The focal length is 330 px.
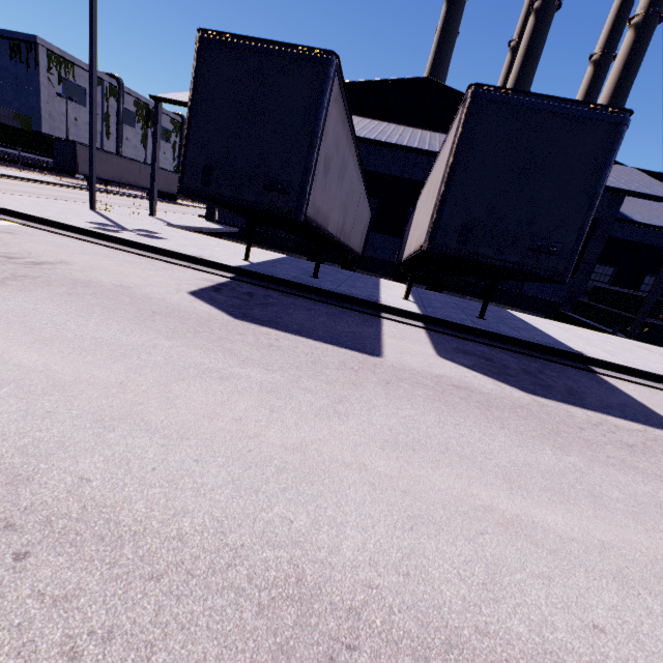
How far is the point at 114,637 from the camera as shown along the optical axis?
142 centimetres

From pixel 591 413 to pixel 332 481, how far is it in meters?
4.76

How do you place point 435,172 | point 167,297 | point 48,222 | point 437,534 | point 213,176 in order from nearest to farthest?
point 437,534, point 167,297, point 213,176, point 435,172, point 48,222

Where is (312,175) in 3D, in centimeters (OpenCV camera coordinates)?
(-36, -291, 618)

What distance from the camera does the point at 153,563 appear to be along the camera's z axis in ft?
5.70

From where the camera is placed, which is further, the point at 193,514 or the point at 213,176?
the point at 213,176

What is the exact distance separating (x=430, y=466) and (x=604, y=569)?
1.31 m

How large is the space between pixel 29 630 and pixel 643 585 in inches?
140

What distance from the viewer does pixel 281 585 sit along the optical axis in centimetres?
177

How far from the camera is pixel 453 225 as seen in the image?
609 cm

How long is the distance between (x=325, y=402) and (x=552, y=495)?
2.29 m

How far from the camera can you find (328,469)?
2.69 meters

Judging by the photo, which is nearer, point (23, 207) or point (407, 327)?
point (407, 327)

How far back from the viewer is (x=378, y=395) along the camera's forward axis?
13.6 ft

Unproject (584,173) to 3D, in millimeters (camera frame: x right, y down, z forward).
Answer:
(4295, -2679, 5621)

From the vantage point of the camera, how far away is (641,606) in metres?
2.13

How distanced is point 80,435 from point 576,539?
384 cm

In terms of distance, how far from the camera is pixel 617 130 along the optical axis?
5441 millimetres

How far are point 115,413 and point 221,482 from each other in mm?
1171

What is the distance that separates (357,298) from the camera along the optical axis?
8.48 metres

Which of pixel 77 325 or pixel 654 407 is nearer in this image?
pixel 77 325

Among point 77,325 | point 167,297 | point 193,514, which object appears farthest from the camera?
point 167,297

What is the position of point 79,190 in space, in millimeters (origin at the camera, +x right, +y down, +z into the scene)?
(-21615, -12117, 28406)
